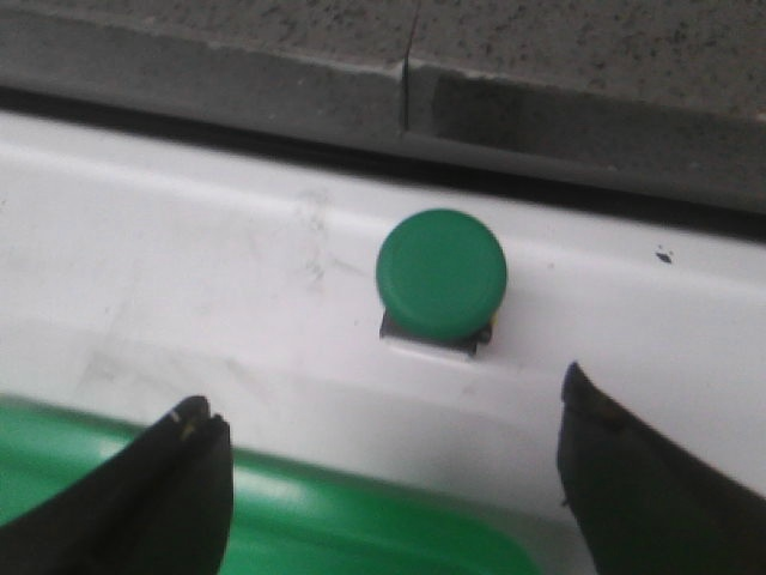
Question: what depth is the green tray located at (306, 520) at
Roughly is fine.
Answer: About 7 in from the camera.

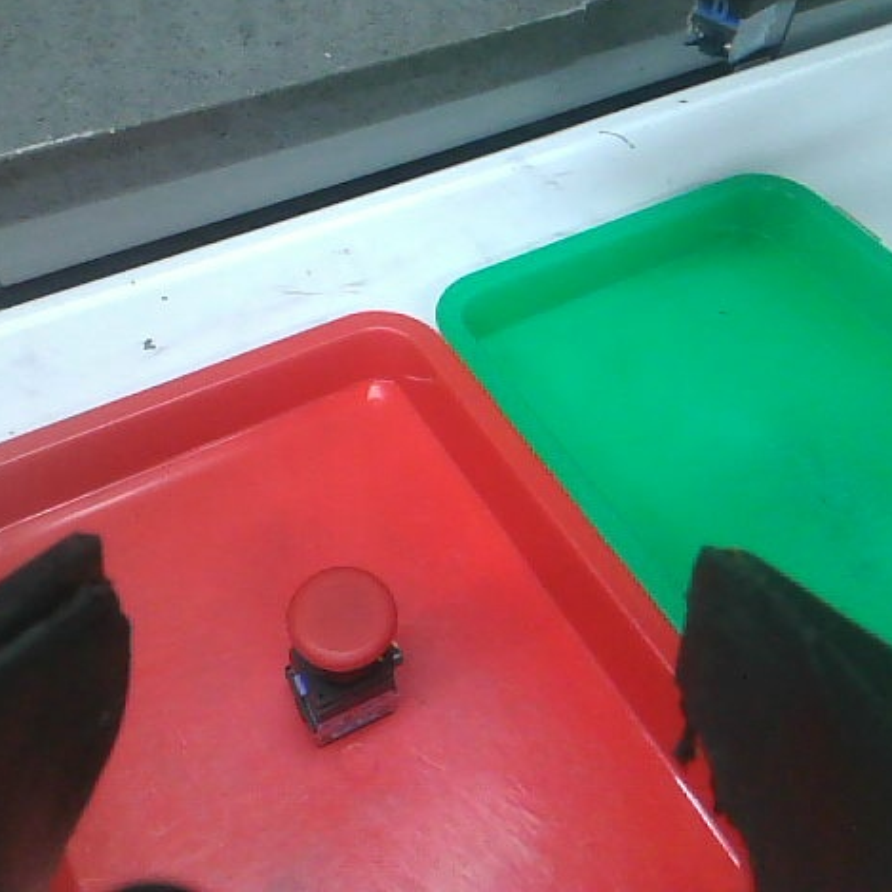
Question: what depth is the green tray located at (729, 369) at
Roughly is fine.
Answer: About 20 in from the camera.

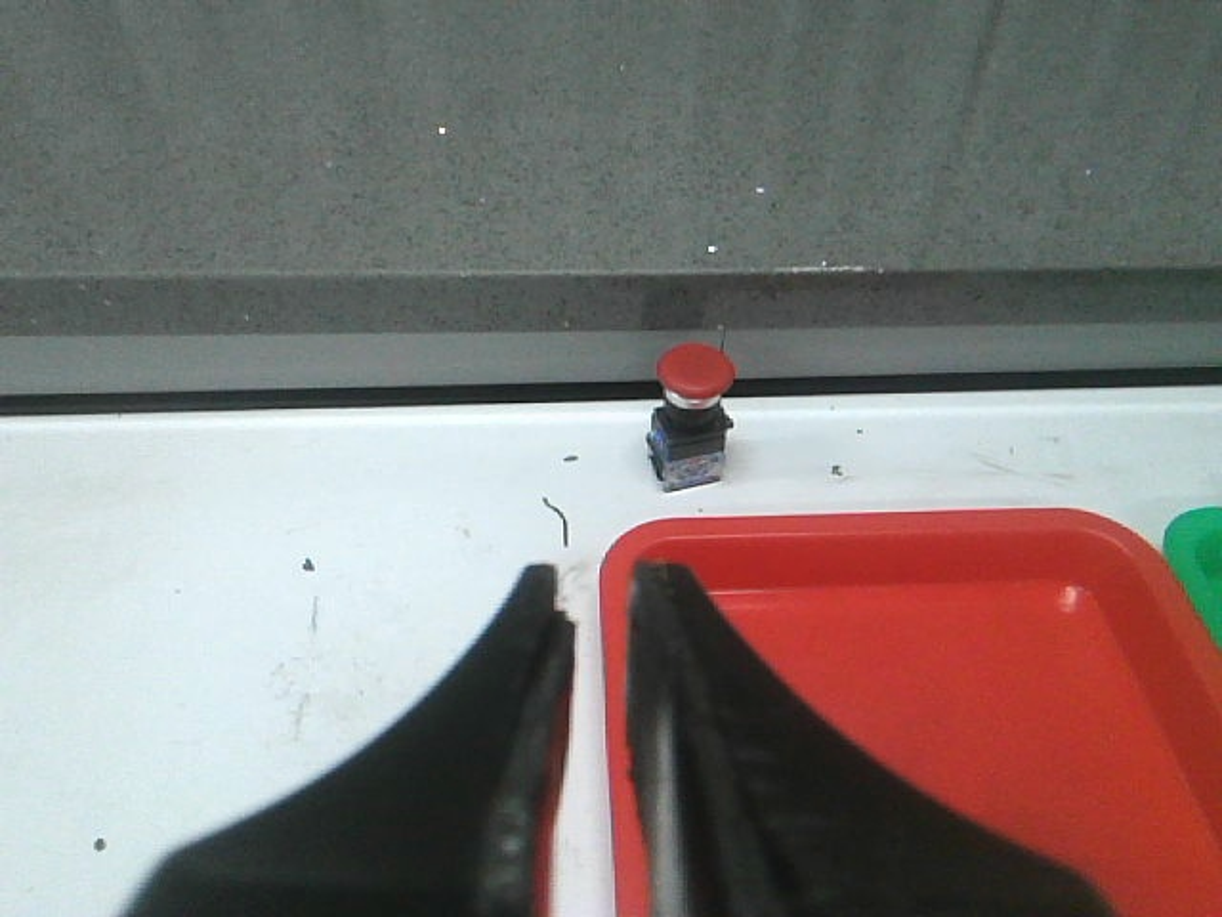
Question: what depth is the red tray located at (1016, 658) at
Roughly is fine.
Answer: About 17 in from the camera.

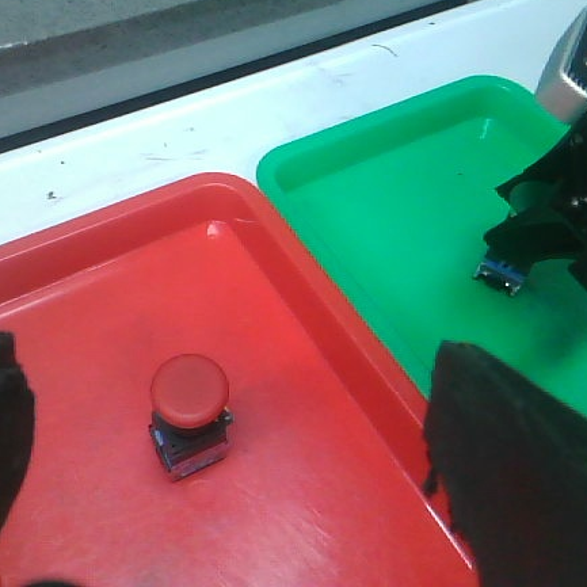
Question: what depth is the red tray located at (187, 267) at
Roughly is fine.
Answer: About 18 in from the camera.

